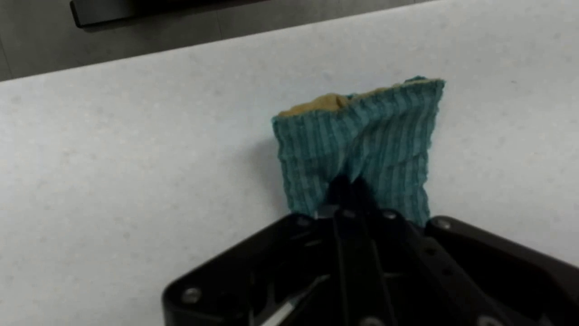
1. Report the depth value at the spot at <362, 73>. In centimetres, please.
17.0 centimetres from the camera.
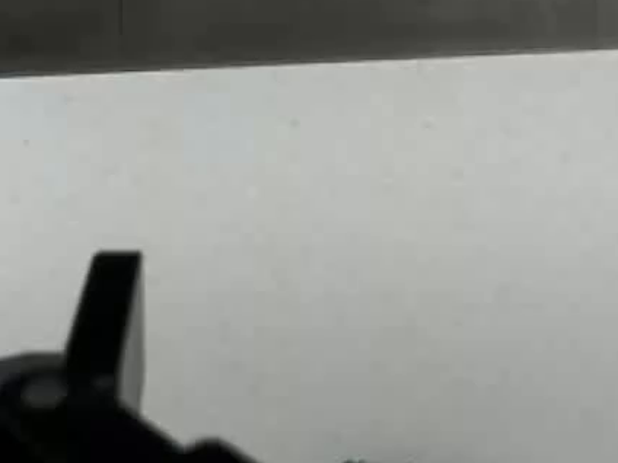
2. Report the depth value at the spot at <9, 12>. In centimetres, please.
130.2 centimetres from the camera.
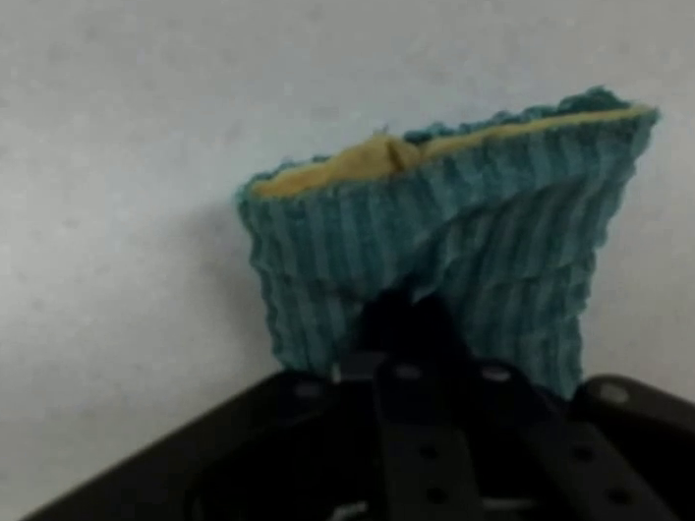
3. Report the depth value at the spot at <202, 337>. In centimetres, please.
17.5 centimetres from the camera.
